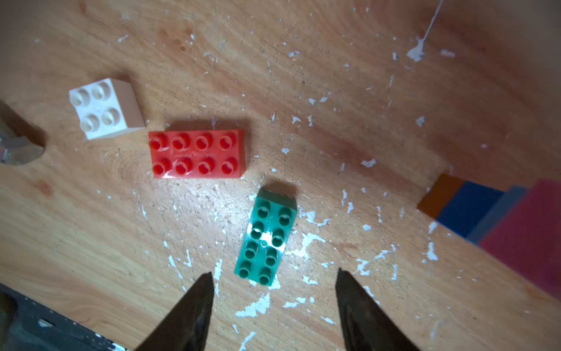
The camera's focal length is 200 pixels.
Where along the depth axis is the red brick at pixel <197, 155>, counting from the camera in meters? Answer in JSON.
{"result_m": 0.137}

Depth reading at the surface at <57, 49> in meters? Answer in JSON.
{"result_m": 0.145}

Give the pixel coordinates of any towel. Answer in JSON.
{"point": null}

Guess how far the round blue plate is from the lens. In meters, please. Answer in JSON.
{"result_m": null}

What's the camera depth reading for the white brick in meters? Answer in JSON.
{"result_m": 0.133}

